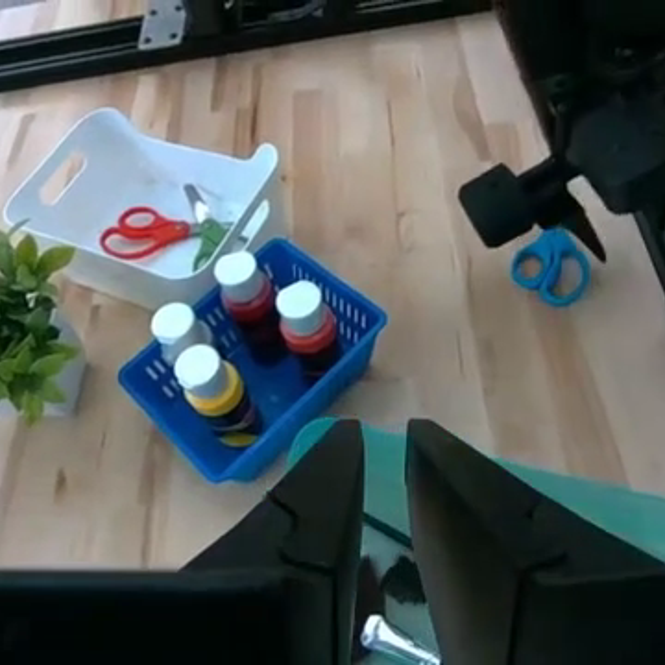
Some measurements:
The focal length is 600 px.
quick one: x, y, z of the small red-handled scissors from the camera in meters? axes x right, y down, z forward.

-0.157, -0.092, 0.512

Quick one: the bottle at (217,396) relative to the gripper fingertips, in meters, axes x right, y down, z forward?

-0.076, 0.015, 0.241

